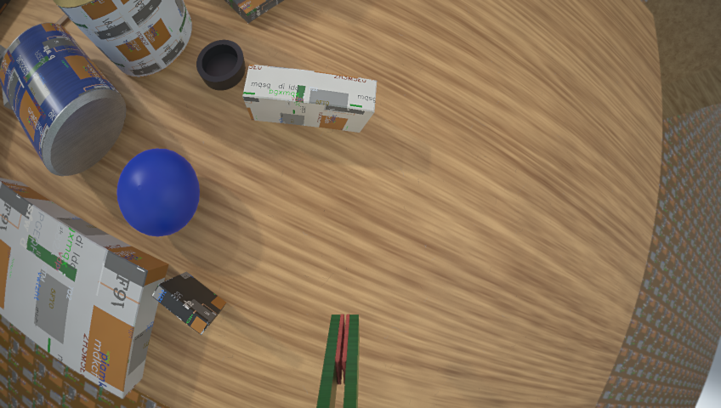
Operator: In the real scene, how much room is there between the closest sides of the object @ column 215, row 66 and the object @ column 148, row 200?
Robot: 57 mm
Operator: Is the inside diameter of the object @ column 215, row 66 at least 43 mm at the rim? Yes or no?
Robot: No
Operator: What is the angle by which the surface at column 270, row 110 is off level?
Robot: 90°
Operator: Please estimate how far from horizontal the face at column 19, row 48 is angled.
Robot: 6°
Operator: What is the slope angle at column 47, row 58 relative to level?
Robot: 28°
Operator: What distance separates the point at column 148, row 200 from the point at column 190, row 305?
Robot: 65 mm
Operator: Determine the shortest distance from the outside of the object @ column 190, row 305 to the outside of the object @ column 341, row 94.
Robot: 120 mm
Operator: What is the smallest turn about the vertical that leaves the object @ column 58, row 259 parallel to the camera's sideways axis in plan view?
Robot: 20°
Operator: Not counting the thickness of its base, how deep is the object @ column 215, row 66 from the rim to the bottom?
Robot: 13 mm
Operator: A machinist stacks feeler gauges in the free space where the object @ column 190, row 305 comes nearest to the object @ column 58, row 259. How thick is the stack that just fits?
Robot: 12 mm
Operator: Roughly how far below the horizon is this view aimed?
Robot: 78°
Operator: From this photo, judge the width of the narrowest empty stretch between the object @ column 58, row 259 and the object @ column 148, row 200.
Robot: 19 mm
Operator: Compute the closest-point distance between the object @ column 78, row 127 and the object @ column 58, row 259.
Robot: 28 mm
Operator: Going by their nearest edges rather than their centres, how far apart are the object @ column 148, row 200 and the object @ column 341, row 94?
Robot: 52 mm
